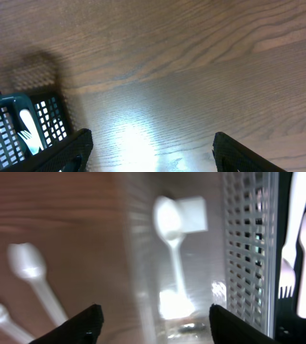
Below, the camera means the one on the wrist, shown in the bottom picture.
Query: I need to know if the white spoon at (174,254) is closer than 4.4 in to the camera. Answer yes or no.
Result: No
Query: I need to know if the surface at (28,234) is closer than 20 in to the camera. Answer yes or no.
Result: Yes
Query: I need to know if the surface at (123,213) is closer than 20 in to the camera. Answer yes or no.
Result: Yes
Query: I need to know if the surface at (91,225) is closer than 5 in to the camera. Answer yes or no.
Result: No
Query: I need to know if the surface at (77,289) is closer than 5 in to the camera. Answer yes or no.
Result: No
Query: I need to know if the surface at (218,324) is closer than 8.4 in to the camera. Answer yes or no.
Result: Yes
